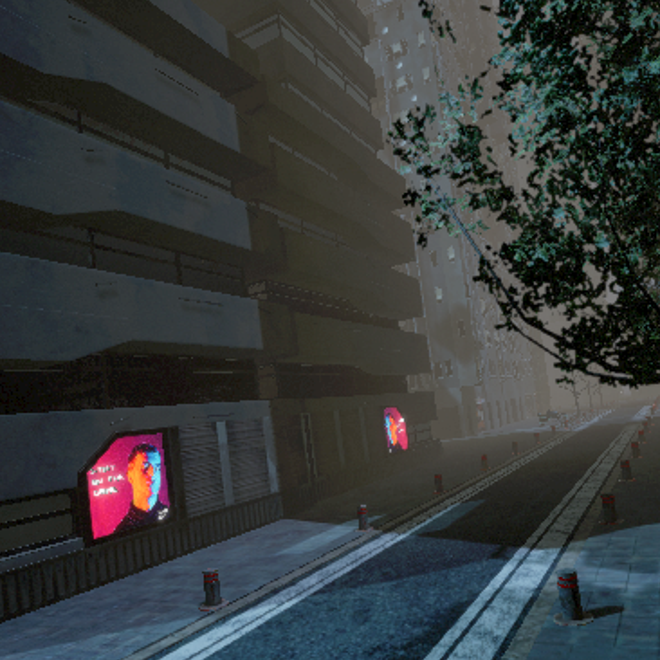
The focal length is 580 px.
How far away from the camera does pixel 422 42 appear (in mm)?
48975

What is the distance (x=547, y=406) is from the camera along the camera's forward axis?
74207 mm

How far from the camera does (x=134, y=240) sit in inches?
625

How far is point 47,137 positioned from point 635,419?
3947 cm

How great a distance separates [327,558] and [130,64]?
41.4 ft

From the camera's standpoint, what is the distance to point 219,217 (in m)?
16.9

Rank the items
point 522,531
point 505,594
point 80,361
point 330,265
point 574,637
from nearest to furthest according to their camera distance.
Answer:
point 574,637, point 505,594, point 522,531, point 80,361, point 330,265

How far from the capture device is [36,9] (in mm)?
13317

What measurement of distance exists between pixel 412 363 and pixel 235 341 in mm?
13376

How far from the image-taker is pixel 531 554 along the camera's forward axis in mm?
9246

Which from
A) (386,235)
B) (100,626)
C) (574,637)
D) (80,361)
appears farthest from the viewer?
(386,235)

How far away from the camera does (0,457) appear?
10591mm

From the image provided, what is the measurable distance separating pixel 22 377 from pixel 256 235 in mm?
7999

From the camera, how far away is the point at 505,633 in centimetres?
628

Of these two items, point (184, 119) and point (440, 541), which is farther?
point (184, 119)

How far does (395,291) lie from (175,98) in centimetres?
1419

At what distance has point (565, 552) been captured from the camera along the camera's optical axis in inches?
353

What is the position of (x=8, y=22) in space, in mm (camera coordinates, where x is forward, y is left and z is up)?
(12669, 6224, 5952)

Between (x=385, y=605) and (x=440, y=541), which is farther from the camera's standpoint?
(x=440, y=541)

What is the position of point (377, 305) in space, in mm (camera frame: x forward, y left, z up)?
(26690, -2332, 997)

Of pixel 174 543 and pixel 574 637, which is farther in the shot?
pixel 174 543

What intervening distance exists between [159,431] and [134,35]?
37.0ft

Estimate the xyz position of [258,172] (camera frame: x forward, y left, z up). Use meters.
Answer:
(19.77, 2.20, 5.05)
